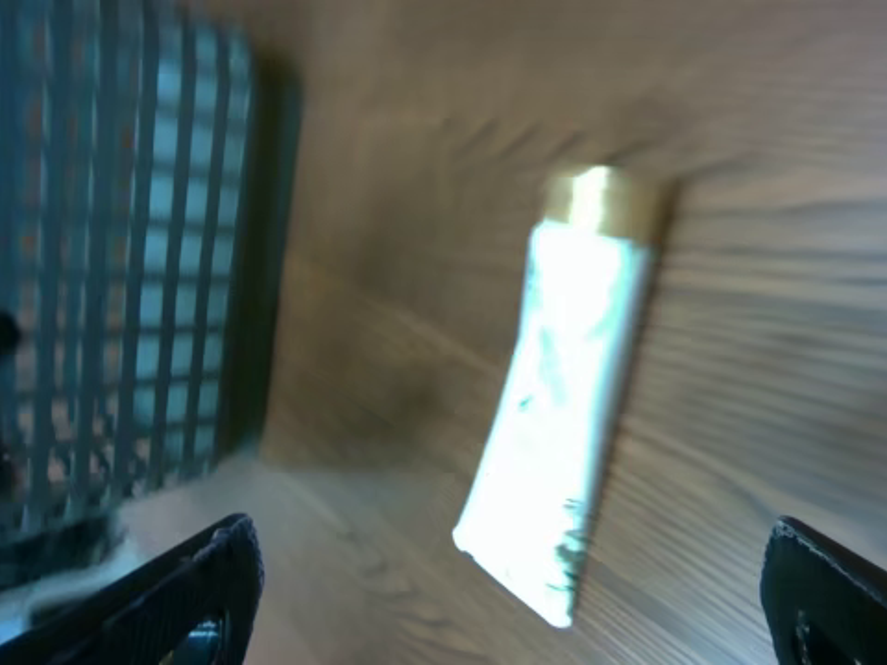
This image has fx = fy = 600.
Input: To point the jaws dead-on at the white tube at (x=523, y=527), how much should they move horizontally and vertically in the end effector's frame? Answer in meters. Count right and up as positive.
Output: (0.006, -0.128)
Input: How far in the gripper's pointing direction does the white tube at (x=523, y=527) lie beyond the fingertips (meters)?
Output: 0.143
